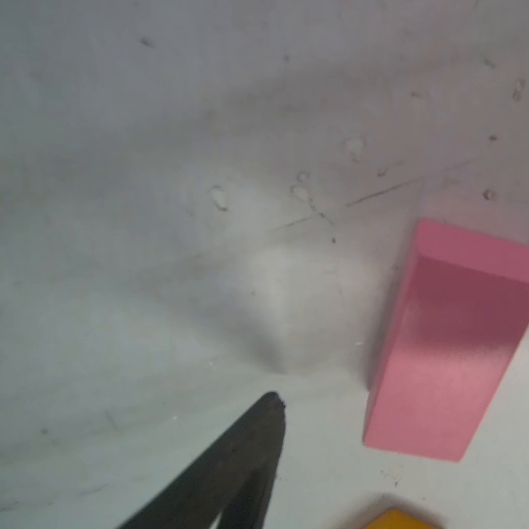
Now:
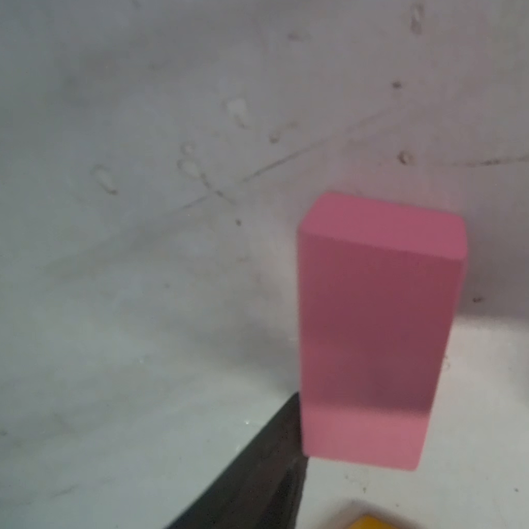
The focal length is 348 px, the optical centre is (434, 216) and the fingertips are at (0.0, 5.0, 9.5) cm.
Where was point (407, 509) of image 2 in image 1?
[432, 502]
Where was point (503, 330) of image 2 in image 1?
out of view
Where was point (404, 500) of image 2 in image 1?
[431, 494]
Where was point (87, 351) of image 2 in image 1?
[156, 351]
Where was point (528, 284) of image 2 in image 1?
out of view
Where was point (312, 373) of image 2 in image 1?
[394, 374]
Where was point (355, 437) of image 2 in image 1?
[418, 430]
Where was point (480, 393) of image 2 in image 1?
[517, 393]
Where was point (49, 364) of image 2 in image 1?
[114, 363]
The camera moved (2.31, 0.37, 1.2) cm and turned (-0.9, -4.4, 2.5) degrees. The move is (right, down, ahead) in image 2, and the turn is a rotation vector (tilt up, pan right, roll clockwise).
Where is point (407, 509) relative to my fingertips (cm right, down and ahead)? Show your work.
Match in image 1: (432, 502)
Lens distortion: small
Without the rotation = (432, 502) rotated by (0.9, 4.4, -2.5) degrees = (471, 493)
Disparity in x = 471 - 407 = 64 px
Pixels from centre = 471 - 434 = 37 px
Depth = (focal length * move right - pixels from centre * move ahead) / disparity = (348 * 2.31 - 37 * 1.2) / 64 = (803.88 - 44.4) / 64 = 759.48 / 64 = 11.9 cm
Right of the camera ~ -0.9 cm
Down from the camera ~ 9.4 cm
From the fingertips = (right, down, depth) - fingertips = (-0.9, 9.4, 11.9) - (0.0, 5.0, 9.5) = (-0.9, 4.4, 2.4) cm
Would the fingertips close on that exact spot? no
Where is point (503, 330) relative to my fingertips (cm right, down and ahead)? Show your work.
Match in image 1: out of view, so can't triangulate
Depth by eye ~ 8.2 cm
Right of the camera ~ 1.6 cm
Down from the camera ~ 2.5 cm
From the fingertips = (right, down, depth) - fingertips = (1.6, 2.5, 8.2) - (0.0, 5.0, 9.5) = (1.6, -2.5, -1.3) cm
Would the fingertips close on that exact spot? no
